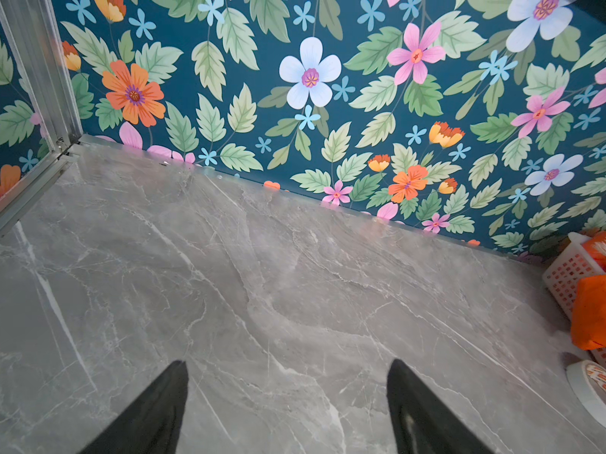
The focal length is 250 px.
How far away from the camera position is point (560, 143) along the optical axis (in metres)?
0.473

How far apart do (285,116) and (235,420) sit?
1.260ft

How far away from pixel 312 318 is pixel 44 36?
0.488 meters

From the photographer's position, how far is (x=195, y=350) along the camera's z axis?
25.8 centimetres

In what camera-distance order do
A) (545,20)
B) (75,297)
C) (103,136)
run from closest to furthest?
(75,297) < (545,20) < (103,136)

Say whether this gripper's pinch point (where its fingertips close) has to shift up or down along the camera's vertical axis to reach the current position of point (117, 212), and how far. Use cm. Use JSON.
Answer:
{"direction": "up", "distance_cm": 7.0}

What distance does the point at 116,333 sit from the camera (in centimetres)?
24.0

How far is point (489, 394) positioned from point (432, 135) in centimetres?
37.5

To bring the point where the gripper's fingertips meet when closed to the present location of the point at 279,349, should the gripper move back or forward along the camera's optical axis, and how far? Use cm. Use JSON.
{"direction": "forward", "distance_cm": 19.8}

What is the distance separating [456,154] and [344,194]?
21.1 cm

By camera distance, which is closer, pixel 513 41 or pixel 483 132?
pixel 513 41

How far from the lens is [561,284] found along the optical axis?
561 millimetres

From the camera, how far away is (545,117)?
0.439 meters

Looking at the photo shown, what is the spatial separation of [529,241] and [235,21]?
0.766 metres

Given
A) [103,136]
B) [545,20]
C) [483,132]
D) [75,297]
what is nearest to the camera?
[75,297]

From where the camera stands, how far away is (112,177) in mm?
353

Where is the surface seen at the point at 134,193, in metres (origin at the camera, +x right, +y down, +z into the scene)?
(-0.242, -0.044, 0.350)

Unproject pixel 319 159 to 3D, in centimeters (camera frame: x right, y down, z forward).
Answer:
(2.8, -11.5, 46.8)

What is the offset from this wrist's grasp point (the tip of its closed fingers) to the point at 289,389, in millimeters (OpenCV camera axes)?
(-9, 110, 176)

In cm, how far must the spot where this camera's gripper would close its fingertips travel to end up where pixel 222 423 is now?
19.3

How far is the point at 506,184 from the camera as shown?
528 millimetres

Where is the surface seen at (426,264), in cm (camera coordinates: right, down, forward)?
(23.2, 6.7, 49.3)

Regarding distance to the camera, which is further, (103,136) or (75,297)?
(103,136)

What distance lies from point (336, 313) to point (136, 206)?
0.309m

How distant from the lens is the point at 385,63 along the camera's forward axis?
1.216 ft

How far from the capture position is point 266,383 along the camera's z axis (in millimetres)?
264

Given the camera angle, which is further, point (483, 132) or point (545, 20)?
point (483, 132)
